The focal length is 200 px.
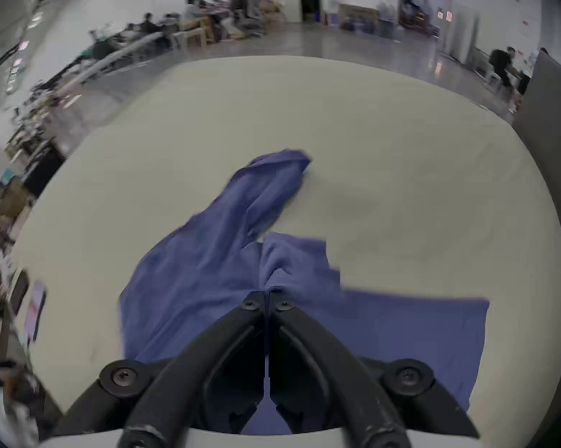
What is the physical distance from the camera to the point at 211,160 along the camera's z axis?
39.7cm

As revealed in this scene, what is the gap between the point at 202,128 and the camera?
46.3 cm

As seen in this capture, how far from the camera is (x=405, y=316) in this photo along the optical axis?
23.6cm

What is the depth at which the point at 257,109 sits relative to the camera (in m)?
0.49

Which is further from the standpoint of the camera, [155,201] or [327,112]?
[327,112]

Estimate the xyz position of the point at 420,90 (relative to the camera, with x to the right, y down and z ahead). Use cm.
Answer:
(57.9, -51.2, 57.7)

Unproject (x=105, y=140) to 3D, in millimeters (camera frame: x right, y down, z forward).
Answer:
(-618, -283, 499)

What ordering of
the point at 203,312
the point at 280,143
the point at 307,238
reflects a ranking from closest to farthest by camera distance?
1. the point at 203,312
2. the point at 307,238
3. the point at 280,143

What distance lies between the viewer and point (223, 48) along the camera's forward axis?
8.923 ft

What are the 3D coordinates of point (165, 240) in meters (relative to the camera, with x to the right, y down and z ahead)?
(-0.190, 0.031, 0.304)

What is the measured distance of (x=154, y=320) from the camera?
0.24m

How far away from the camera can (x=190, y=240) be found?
303 mm

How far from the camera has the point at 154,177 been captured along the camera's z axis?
384mm

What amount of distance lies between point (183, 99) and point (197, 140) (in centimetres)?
30.5

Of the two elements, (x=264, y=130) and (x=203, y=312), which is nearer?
(x=203, y=312)

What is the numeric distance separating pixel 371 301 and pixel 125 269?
0.39 metres

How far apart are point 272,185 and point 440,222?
31.3 cm

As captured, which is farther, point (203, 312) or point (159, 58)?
point (159, 58)

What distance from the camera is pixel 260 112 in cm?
48.1

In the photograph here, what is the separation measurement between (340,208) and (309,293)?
0.18m

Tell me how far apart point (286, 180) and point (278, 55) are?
2896 millimetres

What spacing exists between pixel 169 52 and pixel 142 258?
19.737 ft

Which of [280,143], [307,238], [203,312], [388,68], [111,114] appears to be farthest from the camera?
[388,68]
